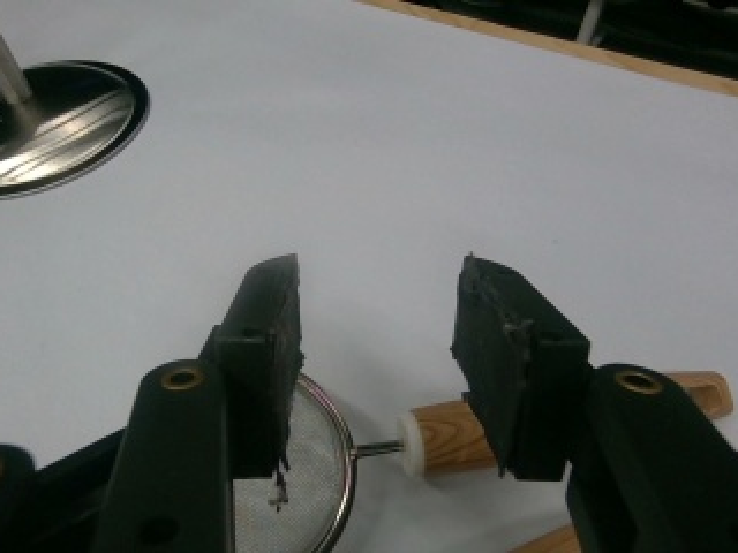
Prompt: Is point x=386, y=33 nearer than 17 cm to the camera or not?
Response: nope

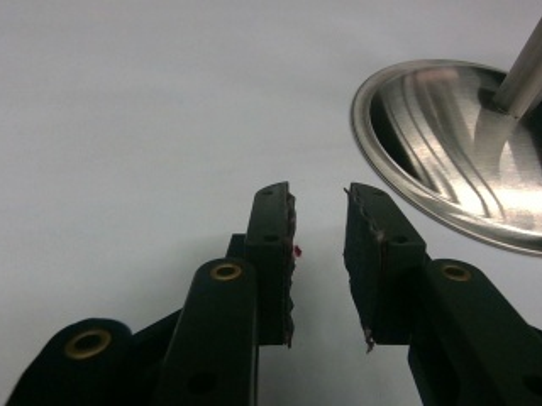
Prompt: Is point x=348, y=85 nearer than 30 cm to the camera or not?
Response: yep

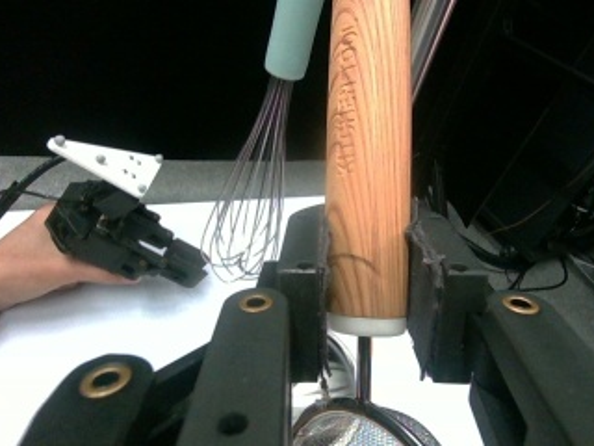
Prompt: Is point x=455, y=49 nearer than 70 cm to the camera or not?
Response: nope

